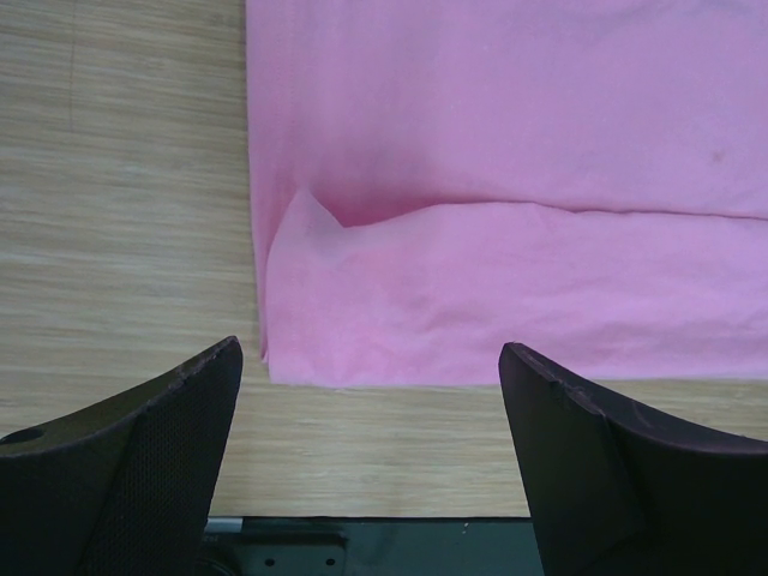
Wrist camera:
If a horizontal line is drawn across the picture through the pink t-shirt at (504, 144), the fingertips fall below it.
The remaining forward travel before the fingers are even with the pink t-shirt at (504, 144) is 0.140 metres.
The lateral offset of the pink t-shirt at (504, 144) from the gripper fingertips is 0.069 metres right.
